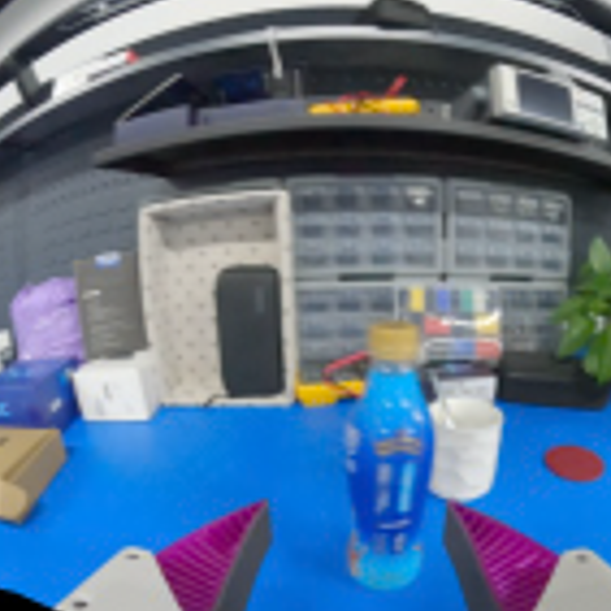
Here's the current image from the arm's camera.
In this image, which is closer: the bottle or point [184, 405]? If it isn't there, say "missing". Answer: the bottle
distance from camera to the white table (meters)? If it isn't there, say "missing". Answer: missing
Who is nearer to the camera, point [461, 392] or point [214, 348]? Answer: point [461, 392]
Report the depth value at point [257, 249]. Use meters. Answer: 0.656 m
